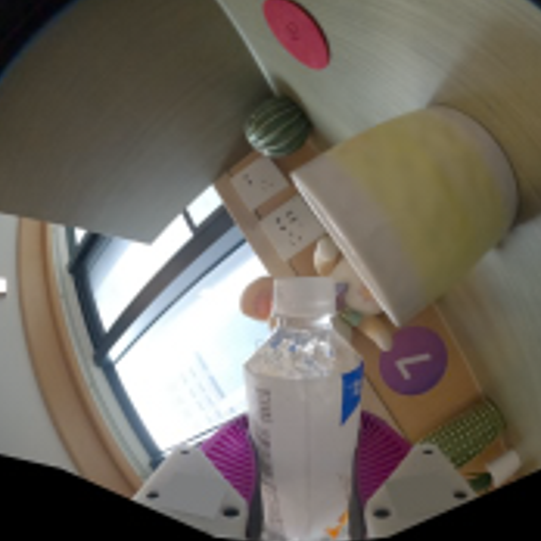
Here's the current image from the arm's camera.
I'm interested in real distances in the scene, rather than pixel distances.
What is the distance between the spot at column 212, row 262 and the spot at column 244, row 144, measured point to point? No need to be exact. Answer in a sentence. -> Going straight from the spot at column 212, row 262 to the spot at column 244, row 144 covers 851mm.
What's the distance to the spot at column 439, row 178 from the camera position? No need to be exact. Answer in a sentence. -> The distance from the camera to the spot at column 439, row 178 is 85mm.
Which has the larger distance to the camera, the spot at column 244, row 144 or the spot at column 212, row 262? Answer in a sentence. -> Measured from the camera, the farther of the spot at column 244, row 144 and the spot at column 212, row 262 is the spot at column 212, row 262.
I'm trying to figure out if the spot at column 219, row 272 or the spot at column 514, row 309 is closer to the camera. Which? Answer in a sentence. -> Comparing the spot at column 219, row 272 and the spot at column 514, row 309, the smaller distance from the camera belongs to the spot at column 514, row 309.
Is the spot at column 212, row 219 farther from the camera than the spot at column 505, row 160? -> Yes.
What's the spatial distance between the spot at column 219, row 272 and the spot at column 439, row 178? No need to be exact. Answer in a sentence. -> A straight line from the spot at column 219, row 272 to the spot at column 439, row 178 would be 1257mm long.
